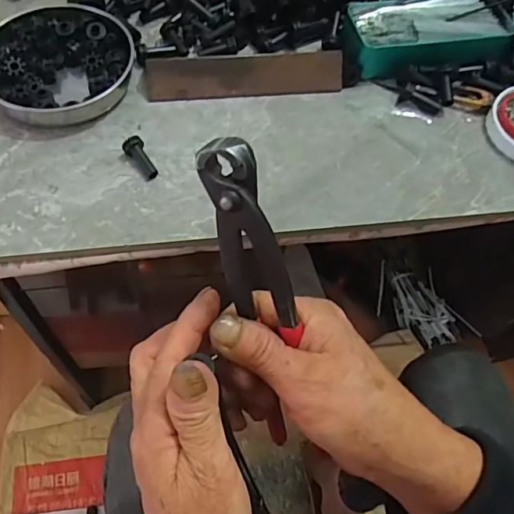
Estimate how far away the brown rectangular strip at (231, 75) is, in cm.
45.7
